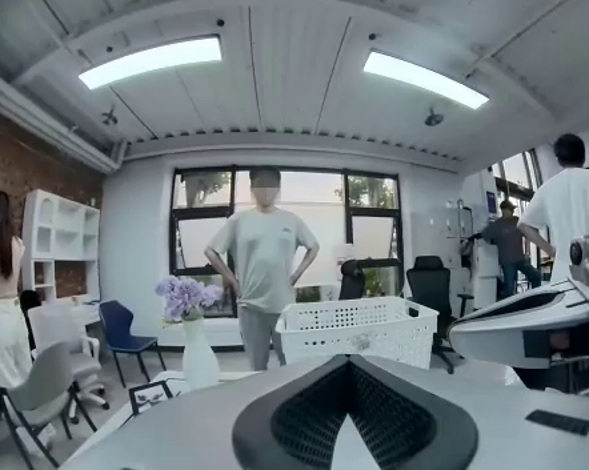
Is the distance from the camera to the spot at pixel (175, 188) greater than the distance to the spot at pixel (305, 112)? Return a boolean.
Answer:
true
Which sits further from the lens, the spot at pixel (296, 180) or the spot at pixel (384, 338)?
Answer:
Probably the spot at pixel (296, 180).
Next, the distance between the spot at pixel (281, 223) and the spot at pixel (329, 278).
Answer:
Around 1.89 m.
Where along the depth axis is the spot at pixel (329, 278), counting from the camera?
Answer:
2.93 m, roughly.
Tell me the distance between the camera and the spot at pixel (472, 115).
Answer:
About 1.73 m.
